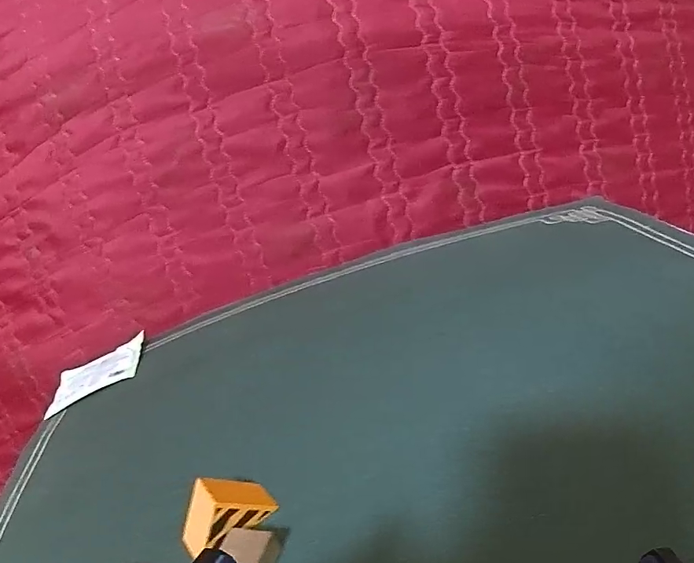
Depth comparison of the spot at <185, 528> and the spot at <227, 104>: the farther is the spot at <227, 104>.
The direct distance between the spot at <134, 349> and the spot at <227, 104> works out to 32.4 centimeters.
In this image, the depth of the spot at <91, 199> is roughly 59.1 centimeters.
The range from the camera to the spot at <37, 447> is 44.1 centimeters.
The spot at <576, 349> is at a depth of 29.6 centimeters.
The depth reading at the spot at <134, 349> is 57.5 centimeters.
